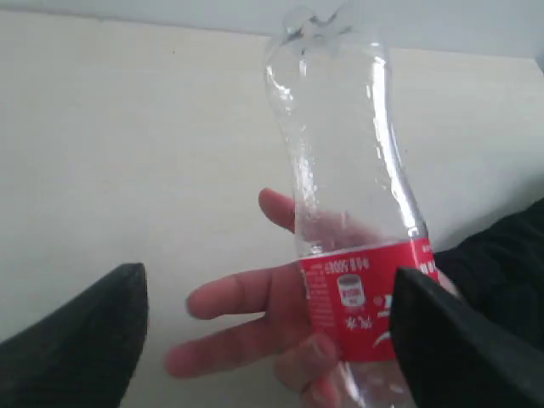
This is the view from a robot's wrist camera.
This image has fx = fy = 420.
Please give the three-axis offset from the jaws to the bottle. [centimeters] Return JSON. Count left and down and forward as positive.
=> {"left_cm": -3.3, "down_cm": -0.1, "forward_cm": 4.4}
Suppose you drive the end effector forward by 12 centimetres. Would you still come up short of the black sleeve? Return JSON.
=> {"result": true}
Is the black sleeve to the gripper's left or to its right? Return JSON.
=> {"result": "right"}
